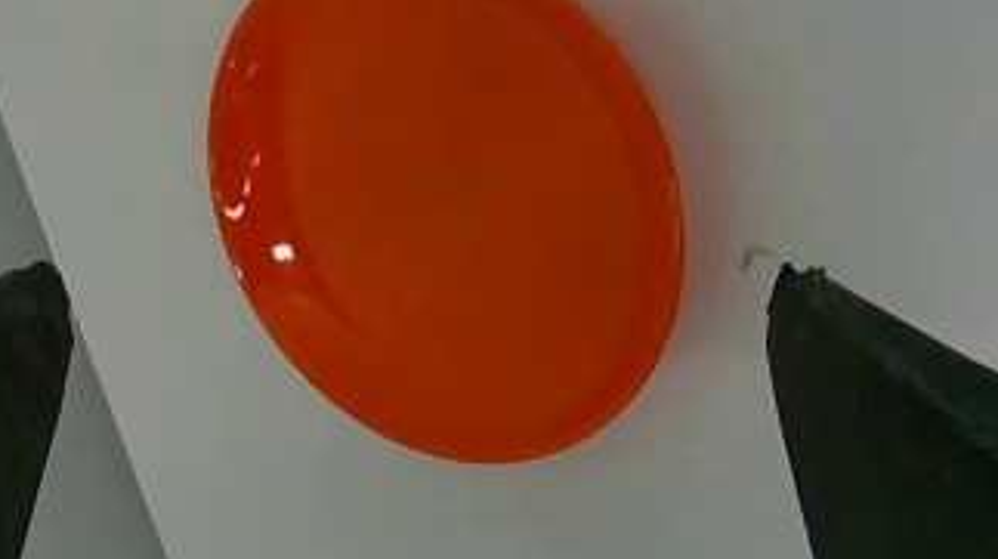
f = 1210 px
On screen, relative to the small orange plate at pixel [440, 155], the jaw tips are lower.
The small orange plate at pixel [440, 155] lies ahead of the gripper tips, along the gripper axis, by 12.9 cm.
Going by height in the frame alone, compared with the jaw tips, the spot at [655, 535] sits lower.
